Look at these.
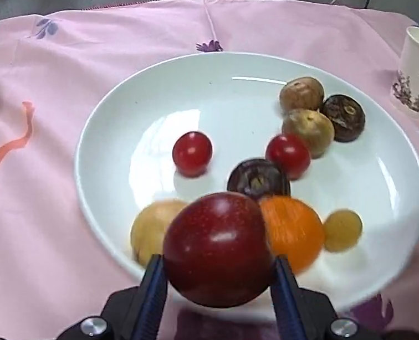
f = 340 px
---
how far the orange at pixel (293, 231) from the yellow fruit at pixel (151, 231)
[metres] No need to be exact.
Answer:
0.07
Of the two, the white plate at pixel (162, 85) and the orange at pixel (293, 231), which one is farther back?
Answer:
white plate
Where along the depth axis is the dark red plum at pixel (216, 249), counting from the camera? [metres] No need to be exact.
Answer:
0.10
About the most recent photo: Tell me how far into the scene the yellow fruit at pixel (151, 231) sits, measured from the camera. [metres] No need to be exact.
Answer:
0.17
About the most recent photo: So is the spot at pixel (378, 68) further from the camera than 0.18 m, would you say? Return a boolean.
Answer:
True
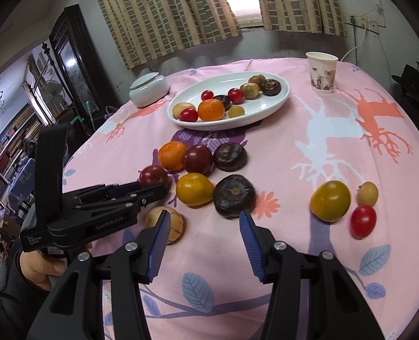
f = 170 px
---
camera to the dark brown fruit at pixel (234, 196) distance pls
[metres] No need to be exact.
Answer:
0.16
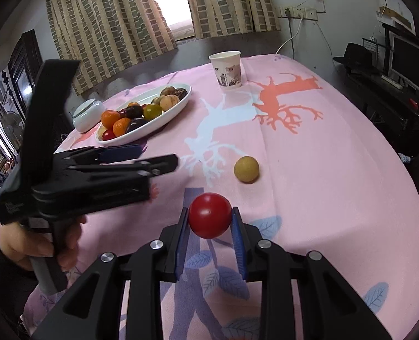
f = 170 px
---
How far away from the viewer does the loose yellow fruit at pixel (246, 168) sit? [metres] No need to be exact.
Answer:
0.17
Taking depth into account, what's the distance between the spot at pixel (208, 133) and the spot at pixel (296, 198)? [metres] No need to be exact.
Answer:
0.16
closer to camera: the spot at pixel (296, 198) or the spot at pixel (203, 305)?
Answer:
spot at pixel (203, 305)
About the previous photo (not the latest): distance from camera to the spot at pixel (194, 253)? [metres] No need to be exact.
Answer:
0.15
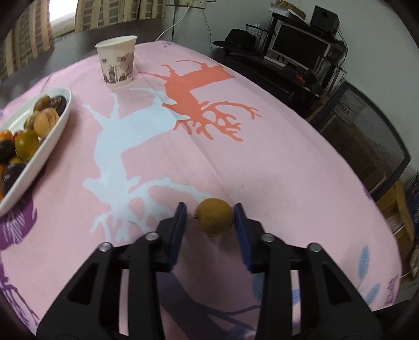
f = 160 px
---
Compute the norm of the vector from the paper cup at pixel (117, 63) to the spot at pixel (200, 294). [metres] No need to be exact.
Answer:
0.30
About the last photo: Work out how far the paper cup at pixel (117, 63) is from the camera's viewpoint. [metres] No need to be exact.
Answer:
0.18
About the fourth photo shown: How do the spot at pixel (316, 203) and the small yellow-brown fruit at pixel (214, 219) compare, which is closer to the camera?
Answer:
small yellow-brown fruit at pixel (214, 219)
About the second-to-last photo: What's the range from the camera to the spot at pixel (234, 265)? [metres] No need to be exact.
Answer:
0.13
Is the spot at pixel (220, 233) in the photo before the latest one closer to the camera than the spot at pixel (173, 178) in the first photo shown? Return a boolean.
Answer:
True
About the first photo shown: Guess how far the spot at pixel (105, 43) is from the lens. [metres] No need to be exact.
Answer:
0.37
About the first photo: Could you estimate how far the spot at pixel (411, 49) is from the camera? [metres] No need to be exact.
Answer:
0.28
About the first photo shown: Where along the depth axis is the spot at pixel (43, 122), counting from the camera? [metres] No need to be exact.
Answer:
0.27
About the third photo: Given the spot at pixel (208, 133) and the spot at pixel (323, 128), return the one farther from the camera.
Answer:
spot at pixel (208, 133)
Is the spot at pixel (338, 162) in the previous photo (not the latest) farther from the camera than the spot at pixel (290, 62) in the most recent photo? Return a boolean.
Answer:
False
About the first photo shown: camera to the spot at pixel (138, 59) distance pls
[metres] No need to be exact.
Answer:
0.34
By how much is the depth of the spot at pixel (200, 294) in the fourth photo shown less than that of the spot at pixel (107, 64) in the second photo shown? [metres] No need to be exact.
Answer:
1.07
